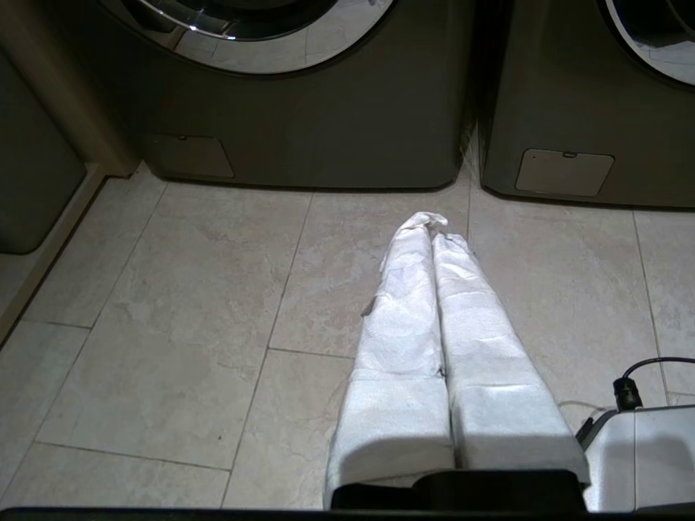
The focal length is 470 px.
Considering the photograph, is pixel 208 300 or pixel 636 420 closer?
pixel 636 420

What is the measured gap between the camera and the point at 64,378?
89.2cm

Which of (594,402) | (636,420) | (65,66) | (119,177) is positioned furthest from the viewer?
(119,177)

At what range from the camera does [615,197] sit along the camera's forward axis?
0.913m

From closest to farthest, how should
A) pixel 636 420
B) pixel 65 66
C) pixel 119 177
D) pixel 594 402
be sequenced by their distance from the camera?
pixel 636 420 < pixel 594 402 < pixel 65 66 < pixel 119 177

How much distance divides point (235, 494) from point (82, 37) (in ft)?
2.620

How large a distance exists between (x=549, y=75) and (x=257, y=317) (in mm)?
662

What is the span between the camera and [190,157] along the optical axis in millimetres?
1042

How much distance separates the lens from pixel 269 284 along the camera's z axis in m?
0.950

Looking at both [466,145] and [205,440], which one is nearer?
[205,440]

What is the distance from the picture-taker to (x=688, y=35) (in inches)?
24.66

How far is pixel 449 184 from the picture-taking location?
3.403 ft

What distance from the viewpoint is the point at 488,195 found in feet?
3.304

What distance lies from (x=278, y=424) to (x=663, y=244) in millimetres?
810

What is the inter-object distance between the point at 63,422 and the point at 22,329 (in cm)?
23.6

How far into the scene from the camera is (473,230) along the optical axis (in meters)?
0.966

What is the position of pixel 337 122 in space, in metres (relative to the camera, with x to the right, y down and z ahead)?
(-0.018, -0.258, 0.887)

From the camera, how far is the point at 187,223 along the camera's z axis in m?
1.067

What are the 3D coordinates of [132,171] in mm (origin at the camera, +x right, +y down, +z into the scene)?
(-509, -213, 1164)

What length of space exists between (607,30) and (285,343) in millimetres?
722

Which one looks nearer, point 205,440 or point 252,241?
point 205,440

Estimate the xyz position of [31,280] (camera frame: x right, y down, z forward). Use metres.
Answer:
(-0.632, 0.040, 0.995)

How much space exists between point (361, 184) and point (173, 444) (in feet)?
2.011
